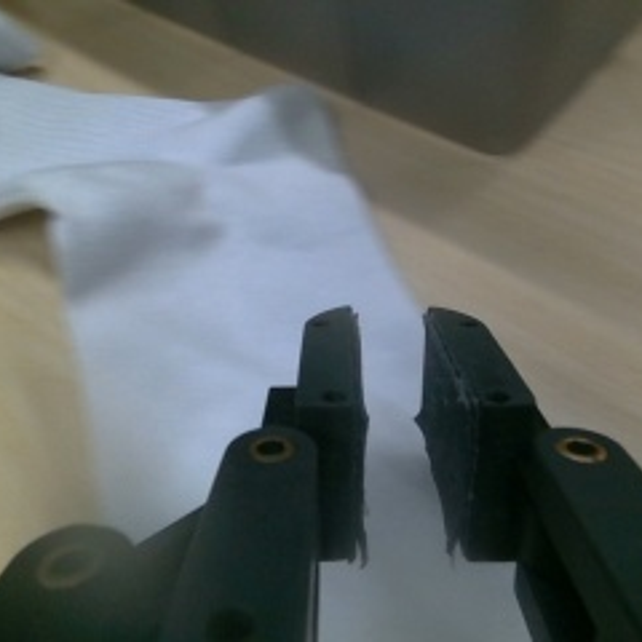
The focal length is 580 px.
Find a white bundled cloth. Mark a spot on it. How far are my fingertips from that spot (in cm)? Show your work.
Where the fingertips would meet: at (384, 354), depth ~ 11.2 cm
White bundled cloth: at (212, 231), depth ~ 15.5 cm
Forward = object depth - fingertip depth = 15.5 - 11.2 = 4.3 cm
Right of the fingertips ~ -4.2 cm
Down from the fingertips ~ -3.0 cm
Distance = sqrt(forward**2 + right**2 + down**2) = sqrt(4.3**2 + (-4.2)**2 + (-3.0)**2) = 6.7 cm
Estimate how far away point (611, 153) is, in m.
0.168
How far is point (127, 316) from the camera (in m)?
0.141
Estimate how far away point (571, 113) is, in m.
0.179
